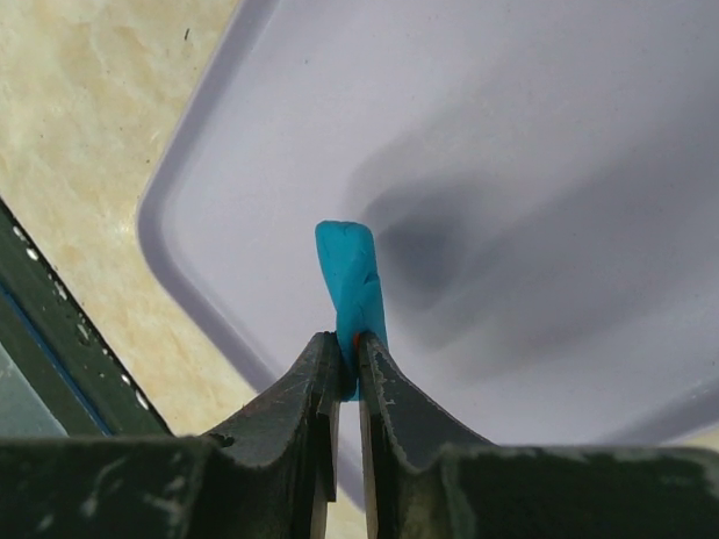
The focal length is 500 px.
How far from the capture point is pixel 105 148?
27.2 cm

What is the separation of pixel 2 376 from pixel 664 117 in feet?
1.651

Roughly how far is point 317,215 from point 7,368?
354 mm

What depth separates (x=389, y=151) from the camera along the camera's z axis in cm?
19.3

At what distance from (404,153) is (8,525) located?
175 millimetres

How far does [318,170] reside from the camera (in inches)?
8.30

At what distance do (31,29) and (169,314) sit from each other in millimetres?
169

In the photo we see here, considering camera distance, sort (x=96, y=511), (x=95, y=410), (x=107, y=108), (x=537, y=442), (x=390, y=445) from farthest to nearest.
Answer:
1. (x=95, y=410)
2. (x=107, y=108)
3. (x=537, y=442)
4. (x=390, y=445)
5. (x=96, y=511)

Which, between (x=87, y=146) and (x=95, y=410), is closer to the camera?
(x=87, y=146)

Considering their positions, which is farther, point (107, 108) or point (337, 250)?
point (107, 108)

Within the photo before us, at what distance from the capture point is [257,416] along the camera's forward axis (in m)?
0.085

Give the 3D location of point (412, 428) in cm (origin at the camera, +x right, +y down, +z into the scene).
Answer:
(0.9, 2.5, 8.0)

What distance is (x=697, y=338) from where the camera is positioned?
6.53 inches

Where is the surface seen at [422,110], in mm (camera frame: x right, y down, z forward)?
(23, -57, 182)

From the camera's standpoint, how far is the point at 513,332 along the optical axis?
19.6 centimetres

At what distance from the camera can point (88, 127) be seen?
27.2 cm

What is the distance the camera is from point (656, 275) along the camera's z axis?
6.49 inches
